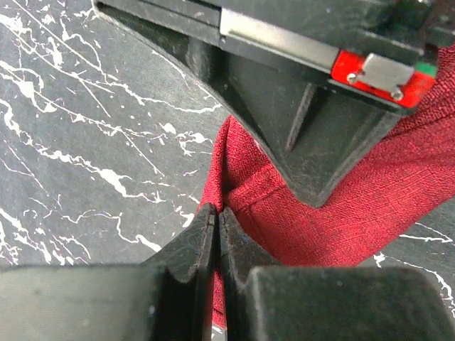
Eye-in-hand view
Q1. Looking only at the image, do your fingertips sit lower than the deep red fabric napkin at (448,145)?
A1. Yes

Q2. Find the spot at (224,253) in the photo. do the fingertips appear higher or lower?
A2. Higher

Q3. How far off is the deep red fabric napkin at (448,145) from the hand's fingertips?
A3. Approximately 9.8 cm

